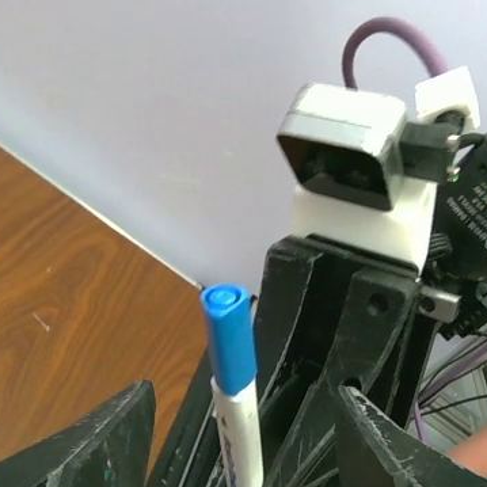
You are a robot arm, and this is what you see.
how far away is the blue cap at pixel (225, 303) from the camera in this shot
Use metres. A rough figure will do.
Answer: 0.13 m.
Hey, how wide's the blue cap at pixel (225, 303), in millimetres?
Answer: 11 mm.
